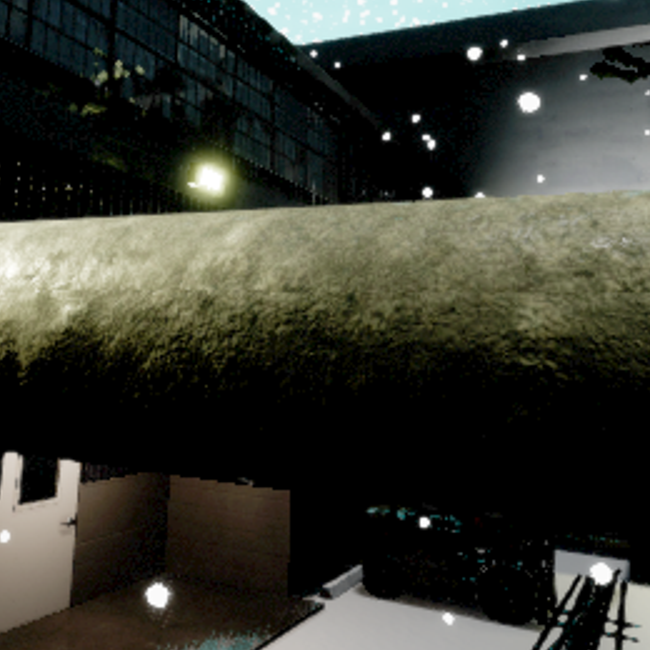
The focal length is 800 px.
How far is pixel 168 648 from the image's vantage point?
935cm

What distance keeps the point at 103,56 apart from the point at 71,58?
530 mm

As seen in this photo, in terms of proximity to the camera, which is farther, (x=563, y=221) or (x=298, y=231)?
(x=298, y=231)

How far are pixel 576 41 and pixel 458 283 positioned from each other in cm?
1637

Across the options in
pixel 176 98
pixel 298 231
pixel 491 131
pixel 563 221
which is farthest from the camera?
pixel 491 131

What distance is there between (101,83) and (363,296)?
6.05m

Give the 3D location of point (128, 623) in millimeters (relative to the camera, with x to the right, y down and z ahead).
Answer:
(-2428, 3493, 10018)

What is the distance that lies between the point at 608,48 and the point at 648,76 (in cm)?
99

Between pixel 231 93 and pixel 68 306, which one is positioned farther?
pixel 231 93

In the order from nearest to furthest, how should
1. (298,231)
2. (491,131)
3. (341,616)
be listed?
(298,231), (341,616), (491,131)

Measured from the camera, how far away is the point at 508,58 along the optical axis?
58.8 feet

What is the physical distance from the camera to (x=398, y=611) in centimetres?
1176

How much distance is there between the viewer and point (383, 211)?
277 cm

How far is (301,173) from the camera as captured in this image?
40.4ft

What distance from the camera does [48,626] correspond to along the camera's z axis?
381 inches

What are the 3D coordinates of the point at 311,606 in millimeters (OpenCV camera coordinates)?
(-286, 3603, 11381)

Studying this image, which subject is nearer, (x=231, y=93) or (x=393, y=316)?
(x=393, y=316)

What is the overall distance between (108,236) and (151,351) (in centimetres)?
59

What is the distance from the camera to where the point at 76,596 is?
10.5 metres

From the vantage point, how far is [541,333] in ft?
7.60

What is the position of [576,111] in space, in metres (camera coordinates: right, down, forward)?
(5.26, -4.70, 17.50)

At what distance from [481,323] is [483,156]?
1653cm

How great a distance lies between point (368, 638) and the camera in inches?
415
